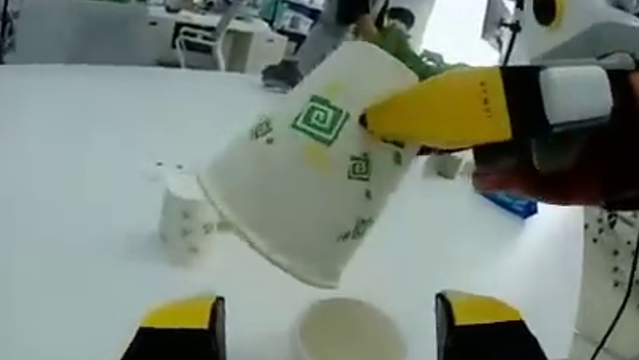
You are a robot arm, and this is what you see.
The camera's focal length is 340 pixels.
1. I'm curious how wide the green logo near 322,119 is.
Approximately 1.5 centimeters.
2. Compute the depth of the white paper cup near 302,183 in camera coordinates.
Approximately 11.0 centimeters.
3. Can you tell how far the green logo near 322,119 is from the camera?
Approximately 11.6 centimeters.
